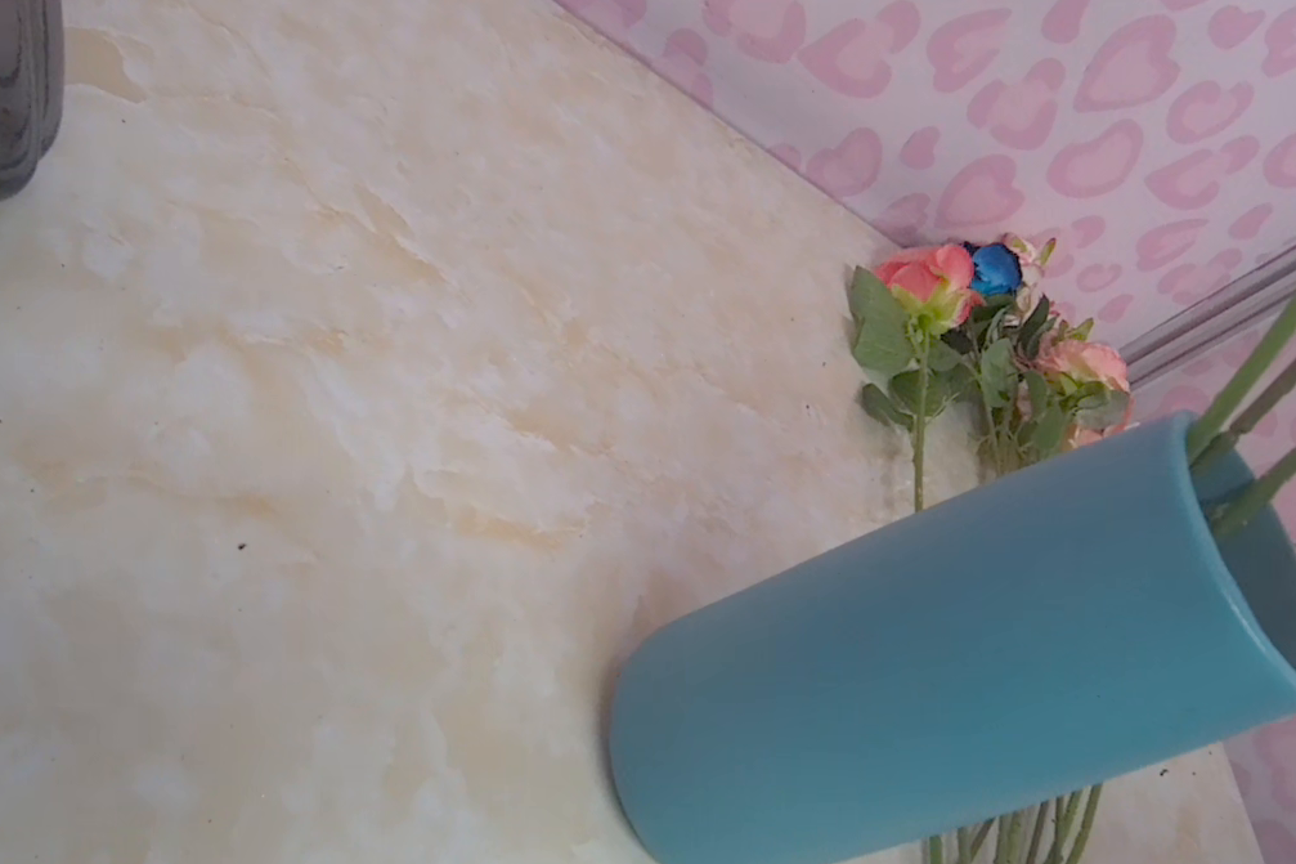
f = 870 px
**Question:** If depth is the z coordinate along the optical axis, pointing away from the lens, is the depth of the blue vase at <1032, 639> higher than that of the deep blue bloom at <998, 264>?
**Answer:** no

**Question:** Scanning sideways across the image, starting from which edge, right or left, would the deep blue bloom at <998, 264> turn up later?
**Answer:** left

